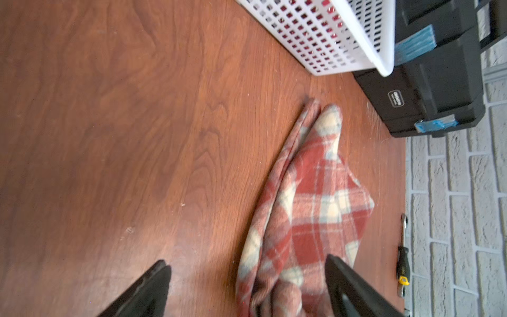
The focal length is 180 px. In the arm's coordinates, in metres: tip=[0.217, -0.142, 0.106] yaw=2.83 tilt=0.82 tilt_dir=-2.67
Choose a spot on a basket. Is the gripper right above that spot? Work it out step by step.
Basket: at (328, 36)
Going straight down, the gripper lands at: (189, 225)
Offset right in the image ≈ 0.144 m
Offset up in the image ≈ 0.205 m
Image right, in the arm's axes = (cos(yaw), sin(yaw)) = (cos(2.83), sin(2.83)) = (-0.952, 0.307)
Image up, in the arm's axes = (-sin(yaw), cos(yaw)) = (-0.307, -0.952)
Move = offset right × image right + offset up × image up = 0.144 × (-0.952, 0.307) + 0.205 × (-0.307, -0.952) = (-0.200, -0.151) m
Target = tip + move = (0.217, -0.142) + (-0.200, -0.151) = (0.017, -0.293) m
Length of the move = √((-0.200)² + (-0.151)²) = 0.251 m
Lined up (within 0.02 m)? 0.251 ≥ 0.02, so no
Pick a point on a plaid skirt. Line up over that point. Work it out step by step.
Plaid skirt: at (315, 205)
Going straight down, the gripper lands at: (189, 225)
Offset right in the image ≈ 0.189 m
Offset up in the image ≈ 0.002 m
Image right, in the arm's axes = (cos(yaw), sin(yaw)) = (cos(2.83), sin(2.83)) = (-0.952, 0.307)
Image up, in the arm's axes = (-sin(yaw), cos(yaw)) = (-0.307, -0.952)
Move = offset right × image right + offset up × image up = 0.189 × (-0.952, 0.307) + 0.002 × (-0.307, -0.952) = (-0.181, 0.056) m
Target = tip + move = (0.217, -0.142) + (-0.181, 0.056) = (0.036, -0.086) m
Length of the move = √((-0.181)² + 0.056²) = 0.189 m
Lined up already (within 0.02 m)? 0.189 ≥ 0.02, so no
